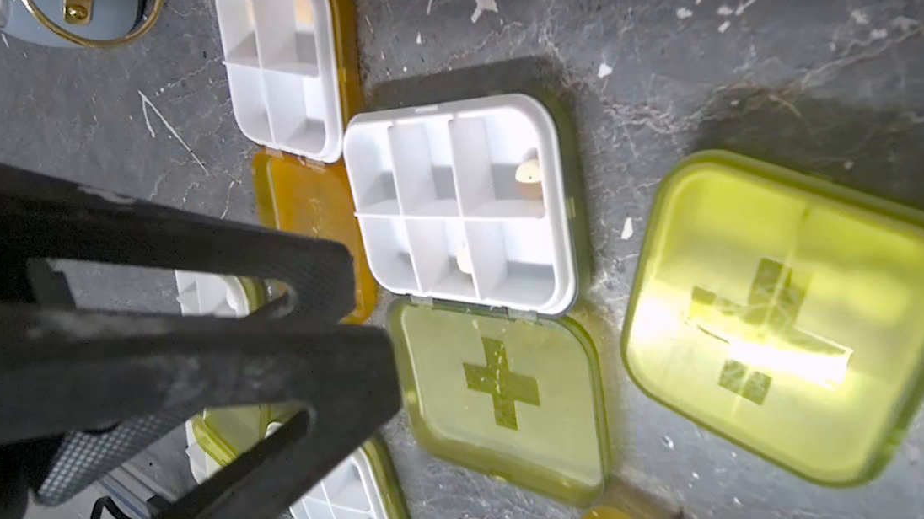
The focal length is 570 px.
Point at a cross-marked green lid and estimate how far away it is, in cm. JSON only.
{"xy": [801, 301], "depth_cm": 13.6}
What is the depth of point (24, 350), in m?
0.064
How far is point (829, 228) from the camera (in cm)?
12.9
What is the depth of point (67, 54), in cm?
36.8
